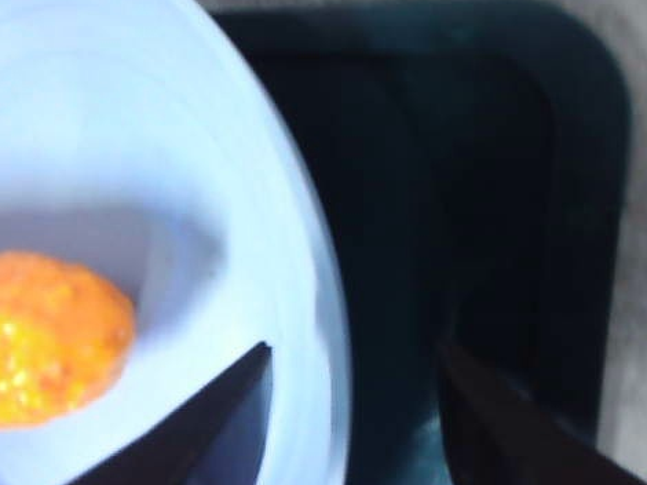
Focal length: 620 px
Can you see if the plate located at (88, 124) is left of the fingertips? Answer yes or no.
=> Yes
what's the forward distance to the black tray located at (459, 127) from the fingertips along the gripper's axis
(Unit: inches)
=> 0.9 inches
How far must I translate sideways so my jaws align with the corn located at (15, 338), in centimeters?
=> 7.5 centimeters to the left
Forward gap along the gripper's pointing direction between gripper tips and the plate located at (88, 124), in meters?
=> 0.063 meters
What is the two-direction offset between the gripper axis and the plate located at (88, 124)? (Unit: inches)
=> 2.9 inches to the left, 1.3 inches up
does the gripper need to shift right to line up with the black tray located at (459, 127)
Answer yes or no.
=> Yes
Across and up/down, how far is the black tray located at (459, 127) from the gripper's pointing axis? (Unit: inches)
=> 0.8 inches to the right, 1.6 inches up
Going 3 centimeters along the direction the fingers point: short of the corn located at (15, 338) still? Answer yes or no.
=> No
